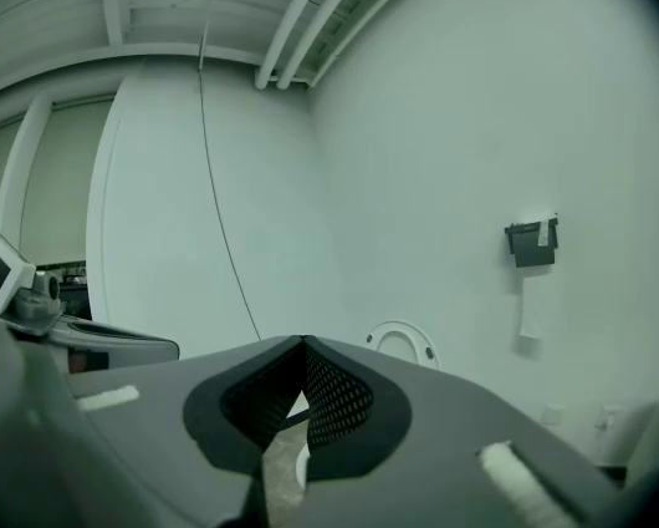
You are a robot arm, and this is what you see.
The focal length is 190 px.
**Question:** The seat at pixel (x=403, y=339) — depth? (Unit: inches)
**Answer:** 26.2 inches

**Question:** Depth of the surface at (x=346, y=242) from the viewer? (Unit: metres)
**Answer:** 1.248 metres

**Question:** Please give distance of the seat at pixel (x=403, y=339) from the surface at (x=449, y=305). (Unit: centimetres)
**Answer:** 29.2 centimetres

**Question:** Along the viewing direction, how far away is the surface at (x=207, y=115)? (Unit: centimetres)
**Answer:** 85.5 centimetres

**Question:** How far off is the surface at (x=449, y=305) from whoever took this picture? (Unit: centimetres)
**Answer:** 77.2 centimetres

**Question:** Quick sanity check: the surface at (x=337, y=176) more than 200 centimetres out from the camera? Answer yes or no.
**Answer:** no

